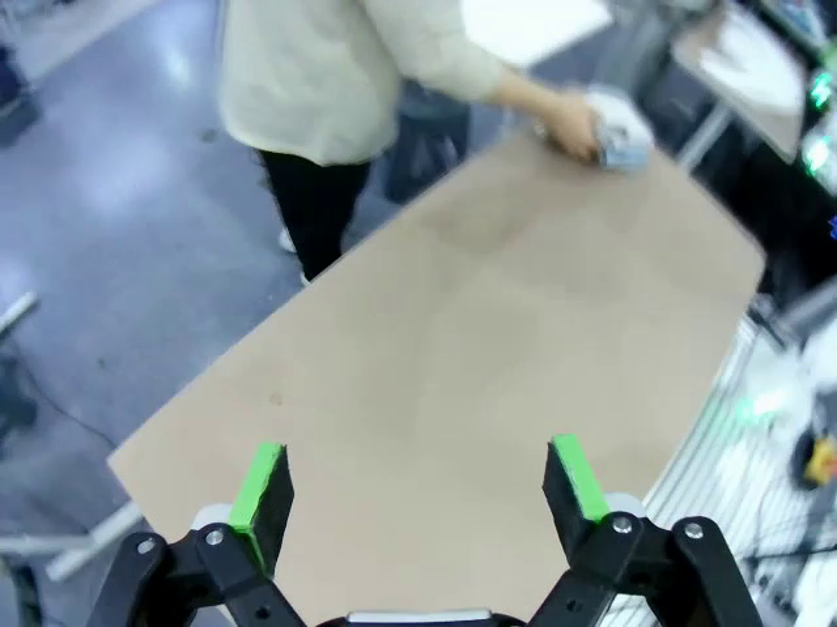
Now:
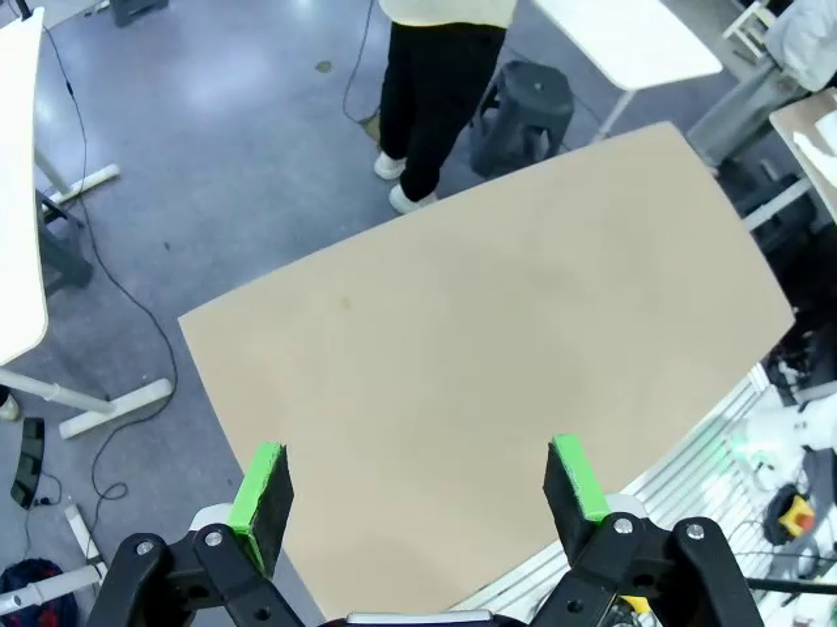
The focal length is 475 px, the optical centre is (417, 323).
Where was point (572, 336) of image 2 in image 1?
[533, 363]
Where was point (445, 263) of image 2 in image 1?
[370, 324]
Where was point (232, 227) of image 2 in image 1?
[160, 327]
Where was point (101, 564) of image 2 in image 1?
out of view
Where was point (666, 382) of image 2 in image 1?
[650, 378]
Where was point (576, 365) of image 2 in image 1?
[547, 393]
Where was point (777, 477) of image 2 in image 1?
[792, 430]
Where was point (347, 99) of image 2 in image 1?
[239, 163]
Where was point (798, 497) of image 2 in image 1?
[817, 444]
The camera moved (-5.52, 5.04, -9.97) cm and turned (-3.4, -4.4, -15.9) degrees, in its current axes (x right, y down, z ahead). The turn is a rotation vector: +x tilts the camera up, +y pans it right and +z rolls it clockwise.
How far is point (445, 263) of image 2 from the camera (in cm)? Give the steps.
Same point in image 1: (370, 324)
Lens distortion: small
With the camera's turn undone = (370, 324) rotated by (3.4, 4.4, 15.9) degrees = (412, 288)
Parallax in x = 412 - 445 = -33 px
Pixels from centre = 412 - 417 = -5 px
Depth = (focal length * move right - pixels from centre * move ahead) / parallax = (475 * (-5.52) - (-5) * (-9.97)) / (-33) = (-2622 - 49.85) / (-33) = -2671.85 / (-33) = 81.0 cm
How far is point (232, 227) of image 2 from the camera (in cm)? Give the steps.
Same point in image 1: (160, 327)
Lens distortion: too large to triangulate
Estimated depth ≈ 171.1 cm
